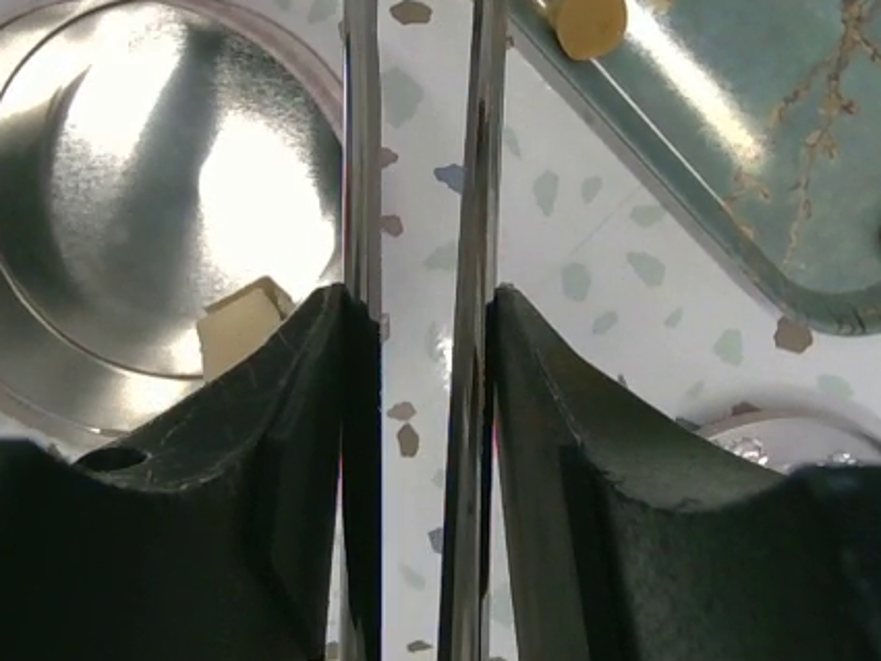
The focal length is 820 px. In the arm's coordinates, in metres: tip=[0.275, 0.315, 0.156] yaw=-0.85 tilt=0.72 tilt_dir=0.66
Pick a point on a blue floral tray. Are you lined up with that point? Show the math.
Blue floral tray: pixel (776, 92)
Spot straight below the gripper: (401, 196)
Error right in the image ≈ 0.131 m
Error up in the image ≈ 0.038 m
Image right, in the arm's axes = (cos(yaw), sin(yaw)) = (cos(-0.85), sin(-0.85)) = (0.660, -0.751)
Image up, in the arm's axes = (-sin(yaw), cos(yaw)) = (0.751, 0.660)
Move = error right * image right + error up * image up = 0.131 * (0.660, -0.751) + 0.038 * (0.751, 0.660) = (0.115, -0.073) m
New position = tip + move = (0.275, 0.315) + (0.115, -0.073) = (0.390, 0.242) m
Length of the move = sqrt(0.115^2 + (-0.073)^2) = 0.136 m
Lined up (within 0.02 m)? 0.136 >= 0.02, so no
